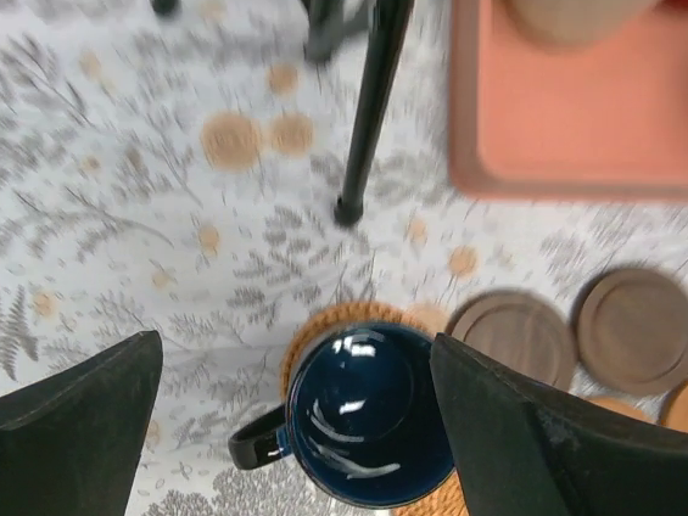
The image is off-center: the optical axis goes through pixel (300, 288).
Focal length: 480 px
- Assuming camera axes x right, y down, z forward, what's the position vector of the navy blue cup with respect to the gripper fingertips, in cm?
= 4.0, 6.9, 15.5
